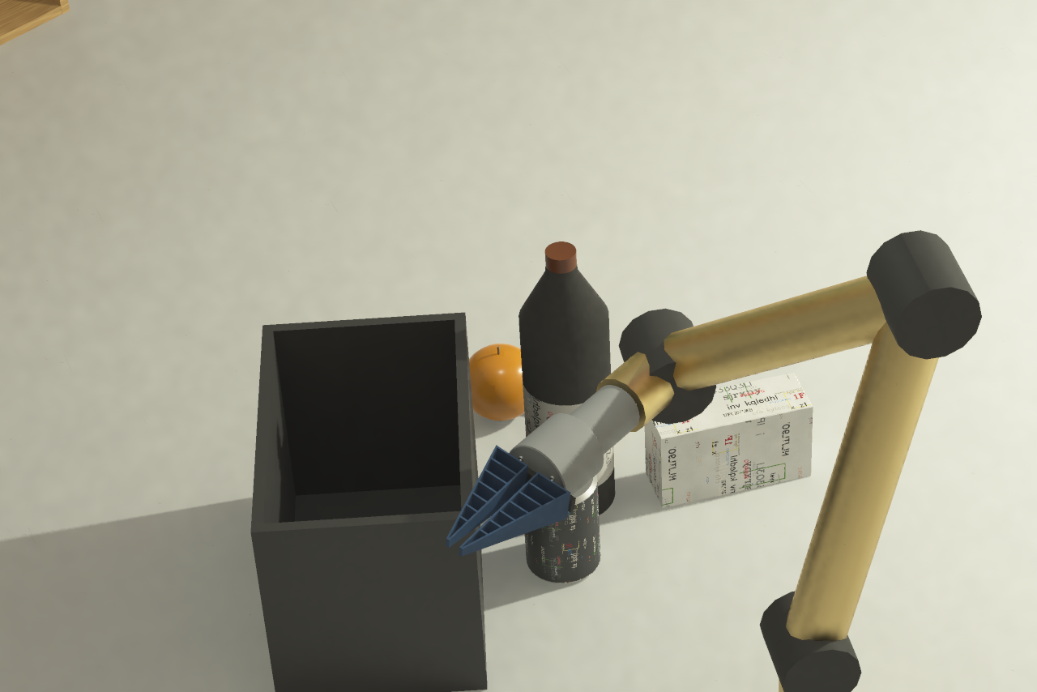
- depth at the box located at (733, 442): 266 centimetres
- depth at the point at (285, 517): 259 centimetres
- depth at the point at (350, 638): 245 centimetres
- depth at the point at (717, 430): 264 centimetres
